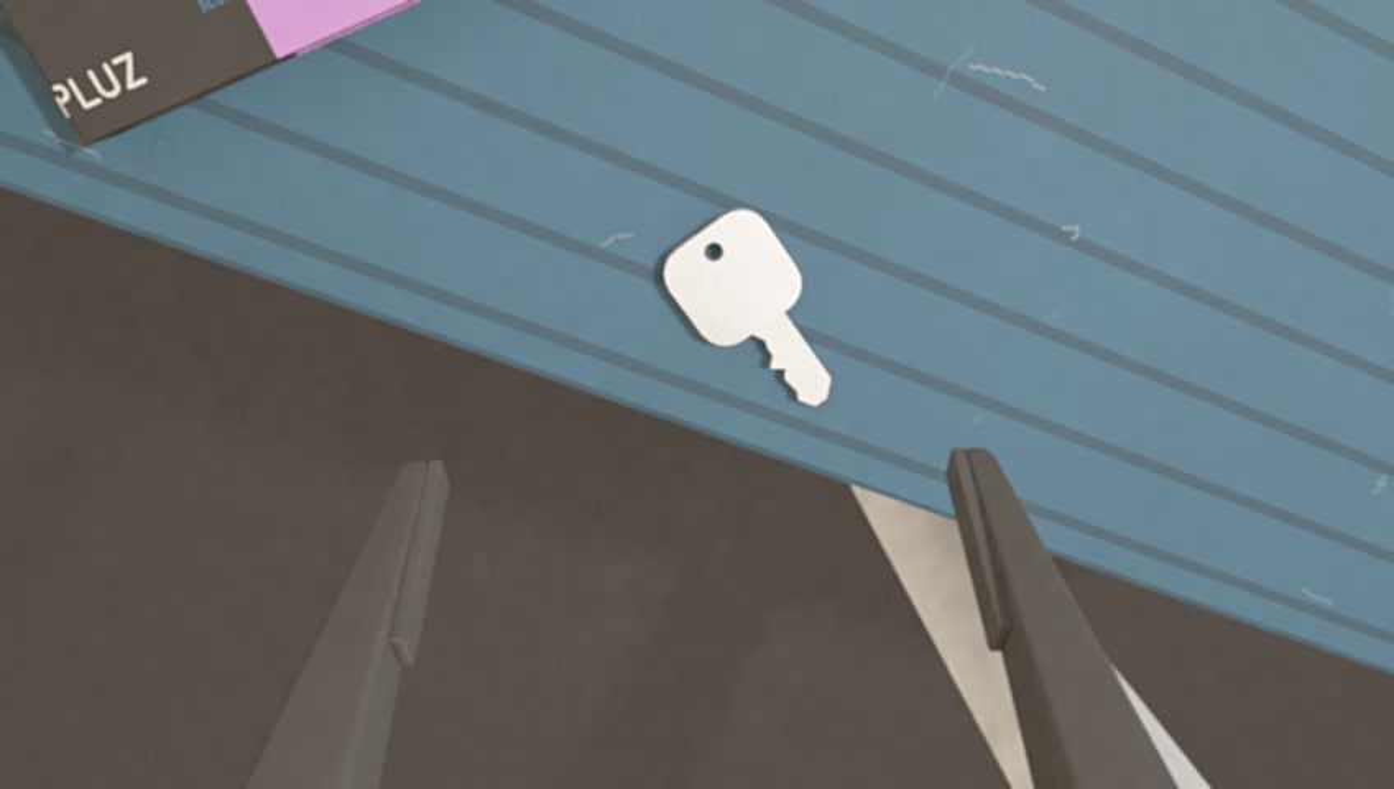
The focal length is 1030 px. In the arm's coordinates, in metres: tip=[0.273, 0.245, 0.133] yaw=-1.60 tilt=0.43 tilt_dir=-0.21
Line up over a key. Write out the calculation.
Key: pixel (745, 295)
Spot straight below the gripper: (667, 332)
Offset right in the picture ≈ 0.016 m
Offset up in the picture ≈ 0.007 m
Picture right, in the arm's axes = (cos(yaw), sin(yaw)) = (cos(-1.60), sin(-1.60)) = (-0.029, -1.000)
Picture up, in the arm's axes = (-sin(yaw), cos(yaw)) = (1.000, -0.029)
Move = offset right × picture right + offset up × picture up = 0.016 × (-0.029, -1.000) + 0.007 × (1.000, -0.029) = (0.007, -0.016) m
Target = tip + move = (0.273, 0.245) + (0.007, -0.016) = (0.280, 0.229) m
Length of the move = √(0.007² + (-0.016)²) = 0.017 m
Lined up before moving (within 0.02 m)? 0.017 < 0.02, so yes
